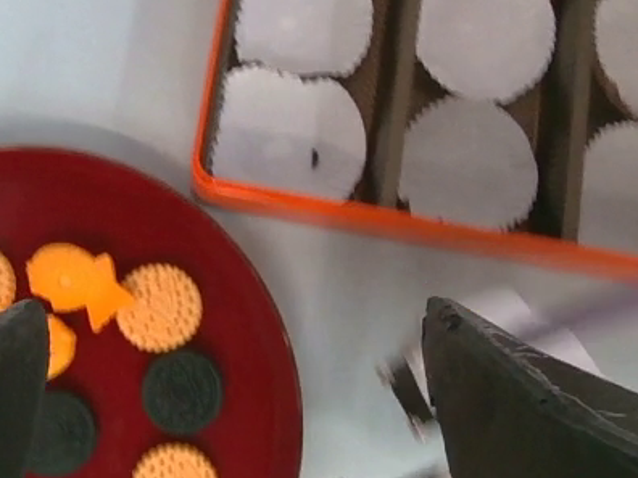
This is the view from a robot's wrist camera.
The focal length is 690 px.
The true width of the black disc near (184,385) is 4.3 cm.
From the white paper liner near (487,18) to the black disc near (184,385) it is 29.4 cm.
